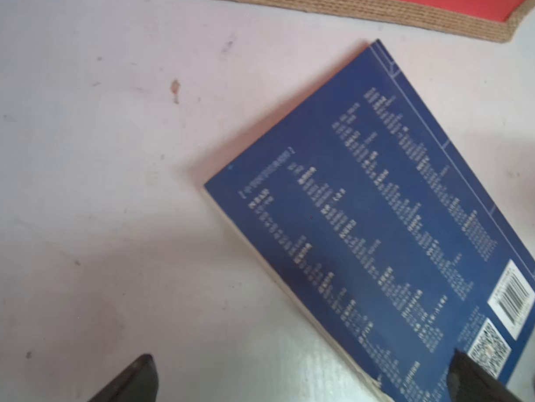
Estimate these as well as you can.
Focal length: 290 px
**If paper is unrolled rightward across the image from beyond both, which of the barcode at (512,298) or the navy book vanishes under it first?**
The navy book.

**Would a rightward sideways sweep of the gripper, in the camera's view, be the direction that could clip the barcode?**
Yes.

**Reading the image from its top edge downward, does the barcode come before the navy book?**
No.

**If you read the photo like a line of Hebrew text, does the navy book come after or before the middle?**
Before.

